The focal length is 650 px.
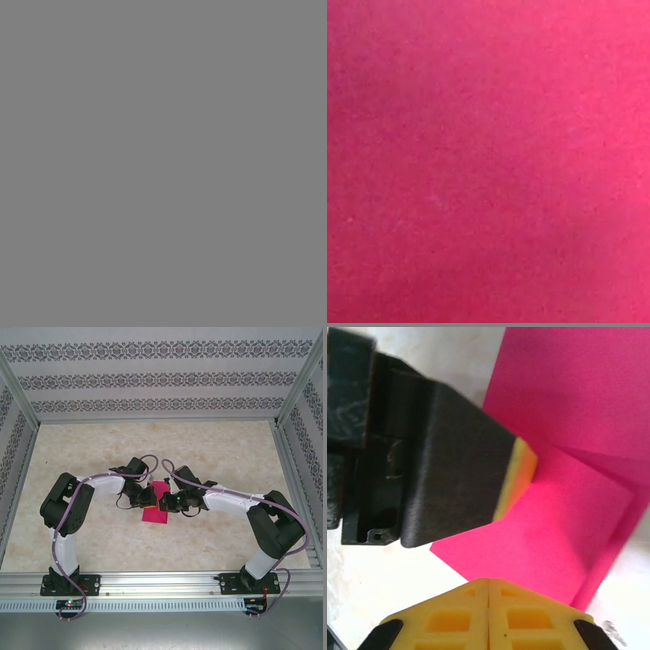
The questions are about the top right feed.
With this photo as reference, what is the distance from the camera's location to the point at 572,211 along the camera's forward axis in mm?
77

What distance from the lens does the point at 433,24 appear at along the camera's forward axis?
6.3 centimetres

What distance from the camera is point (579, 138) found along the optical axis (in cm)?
7.4

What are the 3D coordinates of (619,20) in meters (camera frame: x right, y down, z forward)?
(0.014, -0.015, 0.072)

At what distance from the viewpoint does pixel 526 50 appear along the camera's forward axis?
0.068 meters

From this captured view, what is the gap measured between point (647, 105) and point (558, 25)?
0.053 feet

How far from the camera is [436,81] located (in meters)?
0.064

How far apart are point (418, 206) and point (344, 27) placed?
0.019 metres

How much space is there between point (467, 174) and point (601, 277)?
25mm

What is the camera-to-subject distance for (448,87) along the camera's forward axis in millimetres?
65

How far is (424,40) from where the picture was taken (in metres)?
0.063

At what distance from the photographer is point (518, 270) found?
7.5cm

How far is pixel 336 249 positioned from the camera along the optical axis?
6.4 centimetres

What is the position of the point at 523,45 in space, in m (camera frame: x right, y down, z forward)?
(0.004, -0.012, 0.068)

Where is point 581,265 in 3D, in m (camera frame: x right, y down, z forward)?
(0.012, 0.013, 0.080)

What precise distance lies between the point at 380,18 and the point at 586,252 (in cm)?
3.7
